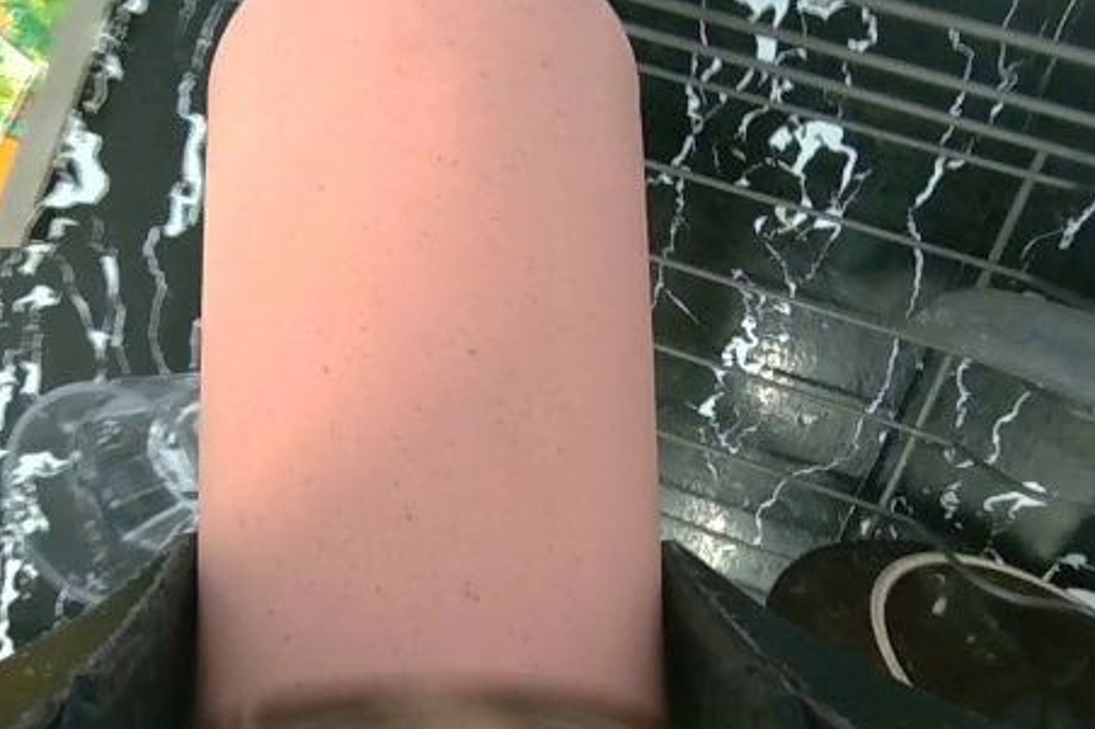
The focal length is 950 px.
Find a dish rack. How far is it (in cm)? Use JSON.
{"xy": [878, 207], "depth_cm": 34.0}
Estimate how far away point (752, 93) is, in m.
0.34
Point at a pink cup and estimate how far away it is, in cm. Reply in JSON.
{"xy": [430, 352], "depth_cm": 11.7}
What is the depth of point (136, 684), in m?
0.10
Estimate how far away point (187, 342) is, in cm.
42.1
